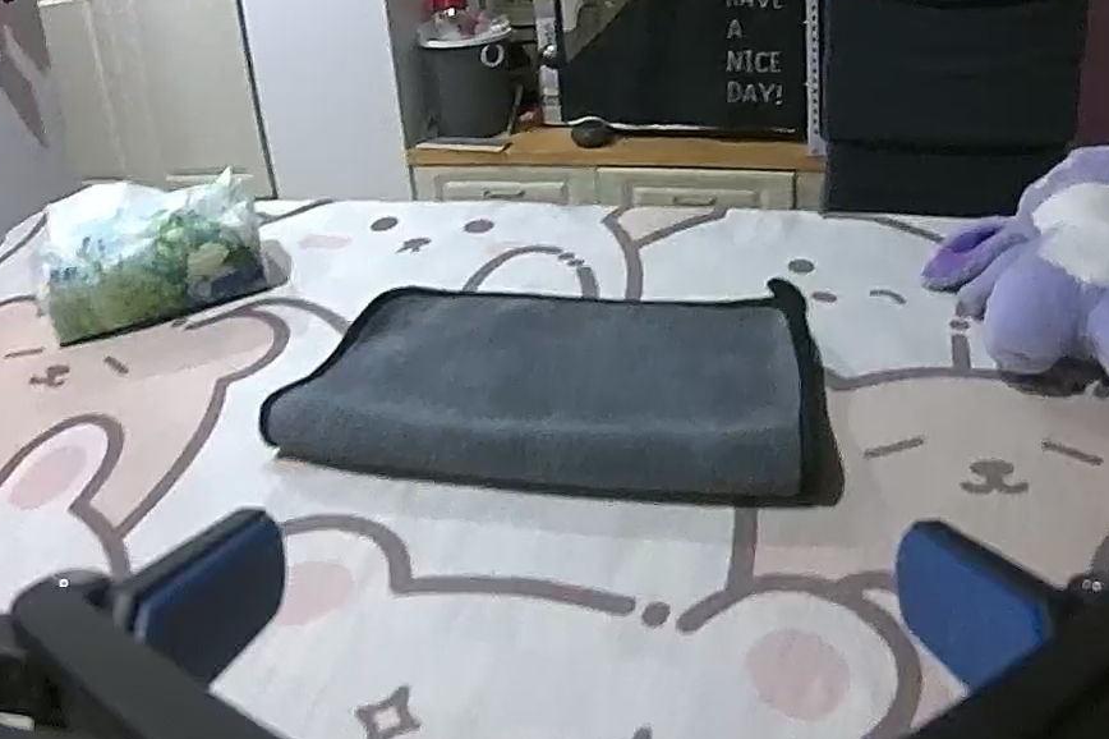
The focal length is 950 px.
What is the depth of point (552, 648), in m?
0.390
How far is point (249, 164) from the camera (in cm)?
260.7
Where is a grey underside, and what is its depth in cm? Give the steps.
Location: (454, 386)
Endpoints: (298, 384), (798, 404)
Size in pixels = sqrt((798 - 298)**2 + (404 - 384)**2) = 500 px
Real size ~ 28.7 cm
Depth = focal length * real size / size in pixels = 950 * 28.7 / 500 = 54.5 cm
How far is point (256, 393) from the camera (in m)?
0.579
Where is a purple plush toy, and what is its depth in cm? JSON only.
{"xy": [1107, 265], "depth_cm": 51.2}
